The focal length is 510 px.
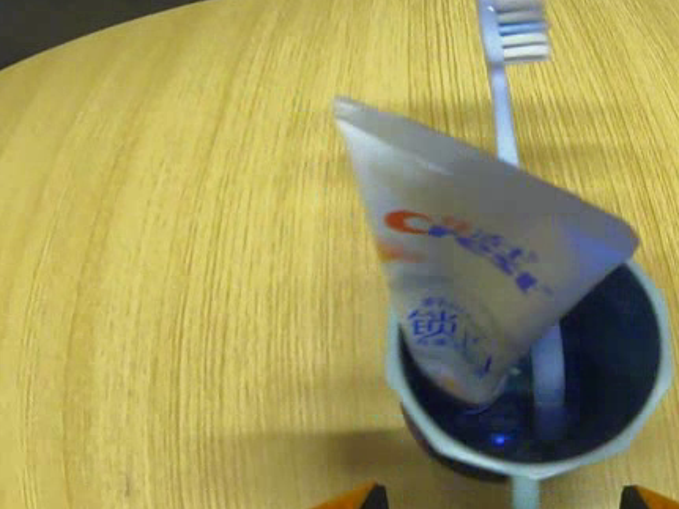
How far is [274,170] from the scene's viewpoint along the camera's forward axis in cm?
27.9

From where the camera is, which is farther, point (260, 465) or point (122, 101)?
point (122, 101)

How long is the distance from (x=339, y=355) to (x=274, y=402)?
1.52 inches

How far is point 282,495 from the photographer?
198 millimetres

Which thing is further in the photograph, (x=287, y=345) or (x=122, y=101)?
(x=122, y=101)

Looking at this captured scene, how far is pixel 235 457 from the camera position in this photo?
210 millimetres

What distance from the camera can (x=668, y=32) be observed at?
282 mm

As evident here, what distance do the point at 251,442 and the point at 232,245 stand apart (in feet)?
0.365

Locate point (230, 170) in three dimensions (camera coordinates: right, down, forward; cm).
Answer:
(-6.5, -5.4, 28.7)

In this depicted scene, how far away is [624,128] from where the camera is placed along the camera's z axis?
245 mm

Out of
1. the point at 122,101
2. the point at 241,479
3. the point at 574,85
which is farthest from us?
the point at 122,101

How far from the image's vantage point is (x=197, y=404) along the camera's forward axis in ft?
0.742

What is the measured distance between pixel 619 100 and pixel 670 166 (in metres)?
0.061

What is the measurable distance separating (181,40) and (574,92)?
1.032 feet

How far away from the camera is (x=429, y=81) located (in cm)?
29.0

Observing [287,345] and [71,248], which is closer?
[287,345]

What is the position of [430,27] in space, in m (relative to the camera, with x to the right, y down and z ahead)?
(0.052, -0.181, 0.318)

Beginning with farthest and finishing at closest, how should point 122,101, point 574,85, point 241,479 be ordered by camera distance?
1. point 122,101
2. point 574,85
3. point 241,479

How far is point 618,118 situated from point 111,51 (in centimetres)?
43.3

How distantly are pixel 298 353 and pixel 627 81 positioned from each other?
0.869 feet

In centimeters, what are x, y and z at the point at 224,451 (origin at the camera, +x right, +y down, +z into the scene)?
(-5.9, 9.8, 21.3)

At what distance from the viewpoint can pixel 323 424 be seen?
0.208 metres

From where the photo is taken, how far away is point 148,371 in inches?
9.46
